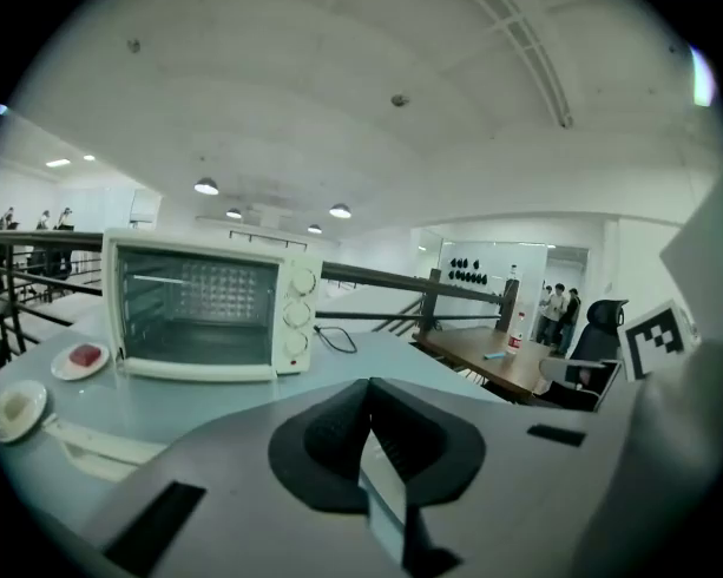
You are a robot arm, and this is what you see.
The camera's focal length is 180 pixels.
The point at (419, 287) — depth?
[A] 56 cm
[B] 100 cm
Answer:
[B]
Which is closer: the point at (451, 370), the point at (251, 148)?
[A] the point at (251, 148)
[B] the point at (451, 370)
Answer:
[B]
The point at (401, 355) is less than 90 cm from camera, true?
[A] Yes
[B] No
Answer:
[A]
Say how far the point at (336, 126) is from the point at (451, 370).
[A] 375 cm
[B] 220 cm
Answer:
[A]
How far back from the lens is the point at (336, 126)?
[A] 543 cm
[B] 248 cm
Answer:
[B]
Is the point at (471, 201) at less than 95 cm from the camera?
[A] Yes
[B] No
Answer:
[B]
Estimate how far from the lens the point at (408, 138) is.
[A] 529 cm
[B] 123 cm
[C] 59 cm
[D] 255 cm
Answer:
[D]
